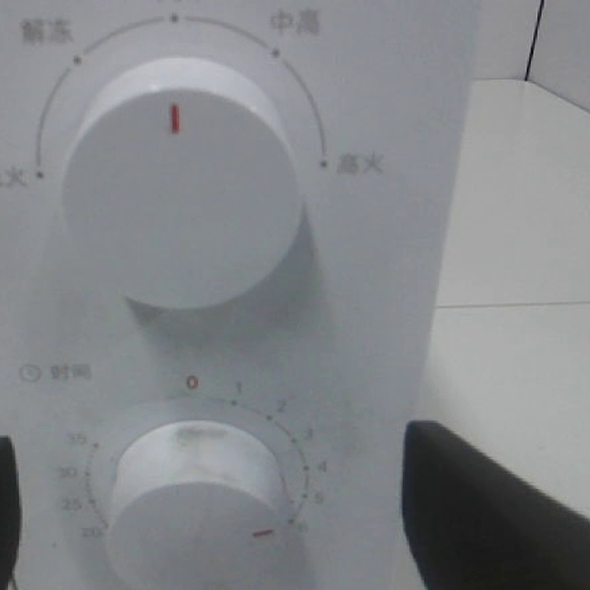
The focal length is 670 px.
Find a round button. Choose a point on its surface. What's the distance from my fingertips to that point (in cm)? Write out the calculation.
Where the fingertips would meet: pixel (230, 524), depth: about 11.6 cm
Round button: pixel (182, 201), depth: about 10.1 cm
Forward = object depth - fingertip depth = 10.1 - 11.6 = -1.5 cm
Right of the fingertips: about -0.8 cm
Down from the fingertips: about -5.3 cm
Straight-line distance = sqrt(forward^2 + right^2 + down^2) = sqrt((-1.5)^2 + (-0.8)^2 + (-5.3)^2) = 5.6 cm
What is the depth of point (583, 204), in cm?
56.1
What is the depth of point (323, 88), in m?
0.109
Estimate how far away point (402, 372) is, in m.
0.136
